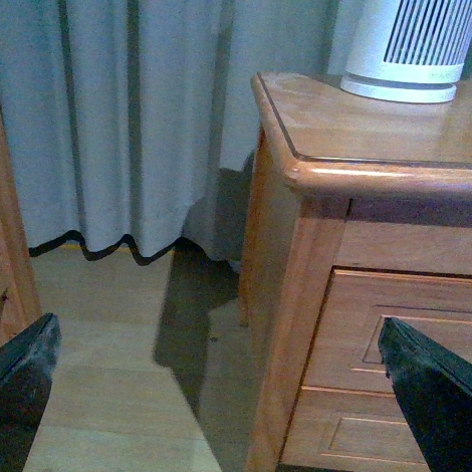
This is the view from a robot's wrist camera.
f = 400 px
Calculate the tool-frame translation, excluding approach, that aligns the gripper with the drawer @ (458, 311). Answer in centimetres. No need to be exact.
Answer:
Move the gripper 23 cm right and 15 cm down.
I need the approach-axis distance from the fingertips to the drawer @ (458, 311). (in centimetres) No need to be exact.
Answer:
Roughly 19 cm ahead of the tips.
